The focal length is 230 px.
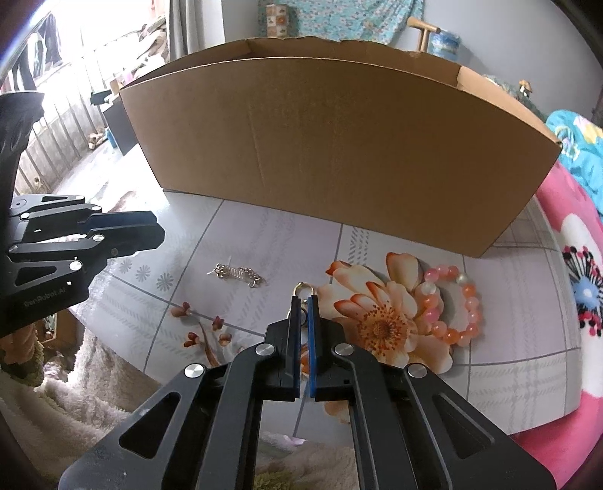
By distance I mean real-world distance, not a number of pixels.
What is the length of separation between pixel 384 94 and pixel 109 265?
23.1 cm

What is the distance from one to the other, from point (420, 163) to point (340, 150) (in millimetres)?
42

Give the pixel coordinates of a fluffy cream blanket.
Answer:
[75, 396]

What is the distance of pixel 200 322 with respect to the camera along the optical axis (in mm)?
126

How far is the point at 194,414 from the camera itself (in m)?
0.055

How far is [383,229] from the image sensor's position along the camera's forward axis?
0.156 m

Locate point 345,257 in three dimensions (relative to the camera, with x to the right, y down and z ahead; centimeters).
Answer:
(2.4, 0.6, 15.1)

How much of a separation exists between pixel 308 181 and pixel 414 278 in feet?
0.301

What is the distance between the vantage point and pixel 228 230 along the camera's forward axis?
0.541 feet

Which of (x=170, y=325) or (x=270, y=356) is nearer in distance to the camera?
(x=270, y=356)

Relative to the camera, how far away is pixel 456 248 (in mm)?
146

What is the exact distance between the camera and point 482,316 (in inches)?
4.75

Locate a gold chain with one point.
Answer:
(237, 275)

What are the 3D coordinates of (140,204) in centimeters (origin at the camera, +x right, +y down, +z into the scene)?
(-16.9, -4.4, 18.5)

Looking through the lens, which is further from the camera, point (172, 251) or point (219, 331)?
point (172, 251)

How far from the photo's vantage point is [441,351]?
11.2cm

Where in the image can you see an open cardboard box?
(339, 151)

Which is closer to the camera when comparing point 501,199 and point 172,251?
point 501,199

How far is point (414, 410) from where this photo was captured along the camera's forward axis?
2.40 inches

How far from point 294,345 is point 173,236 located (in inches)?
5.19
